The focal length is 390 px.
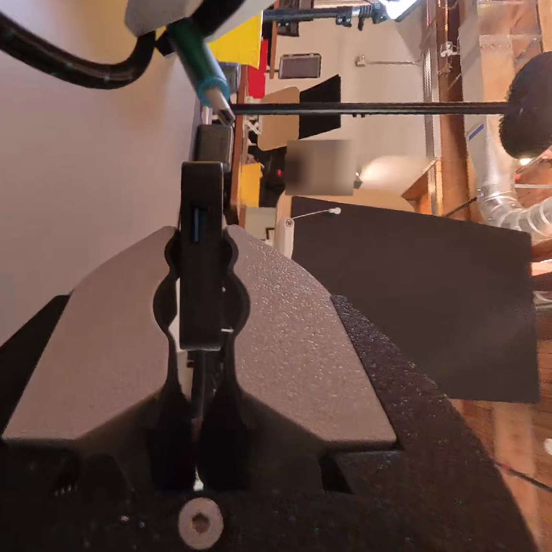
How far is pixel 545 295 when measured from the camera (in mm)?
3257

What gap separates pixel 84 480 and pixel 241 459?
3.6 centimetres

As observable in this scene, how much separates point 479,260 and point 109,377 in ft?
2.42

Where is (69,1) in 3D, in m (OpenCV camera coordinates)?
(-0.121, -0.159, 0.196)

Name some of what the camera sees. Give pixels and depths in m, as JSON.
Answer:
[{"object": "green plug", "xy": [202, 74], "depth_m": 0.121}, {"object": "switch", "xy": [200, 273], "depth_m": 0.116}]

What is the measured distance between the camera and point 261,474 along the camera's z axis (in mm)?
81

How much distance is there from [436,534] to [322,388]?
0.03 m

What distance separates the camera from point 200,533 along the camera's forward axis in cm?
5.5

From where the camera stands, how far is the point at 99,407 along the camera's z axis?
0.213 ft

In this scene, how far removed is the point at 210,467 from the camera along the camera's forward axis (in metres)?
0.10

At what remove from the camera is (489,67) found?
361.4 centimetres

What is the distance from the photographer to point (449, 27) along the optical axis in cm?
453.9

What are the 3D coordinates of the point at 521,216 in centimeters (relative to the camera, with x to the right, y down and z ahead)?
(166.0, -44.0, 310.7)

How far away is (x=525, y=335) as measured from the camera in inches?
28.86
